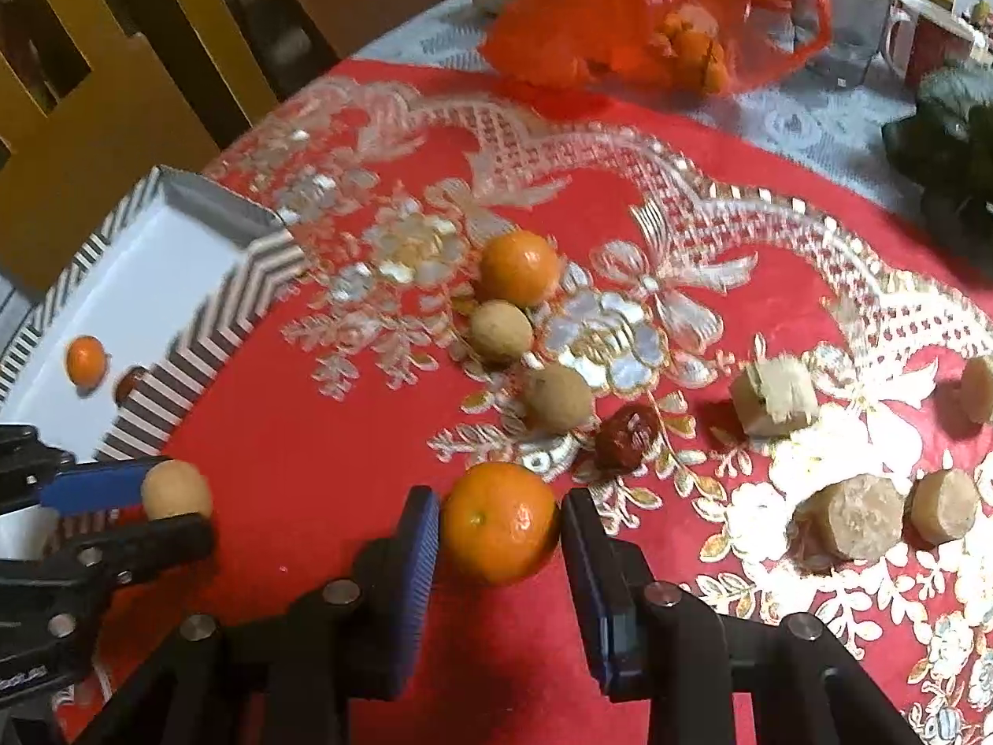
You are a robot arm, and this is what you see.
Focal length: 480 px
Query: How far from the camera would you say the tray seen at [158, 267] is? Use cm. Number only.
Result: 28.9
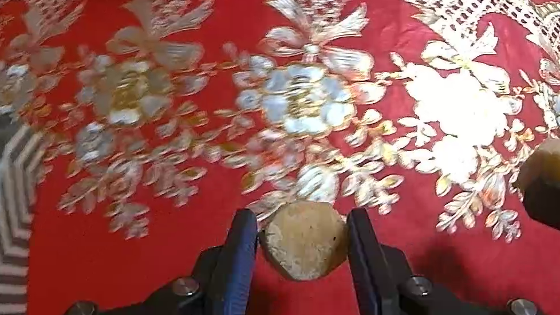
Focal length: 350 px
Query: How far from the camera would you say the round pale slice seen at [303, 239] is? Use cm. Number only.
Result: 11.0
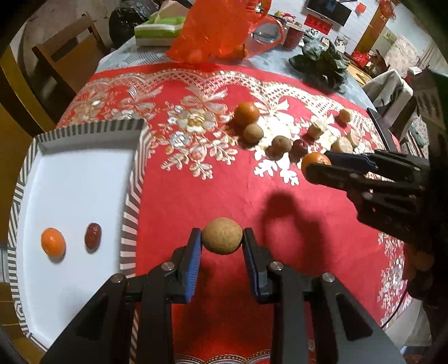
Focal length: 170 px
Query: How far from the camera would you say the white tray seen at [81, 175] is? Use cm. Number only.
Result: 16.5
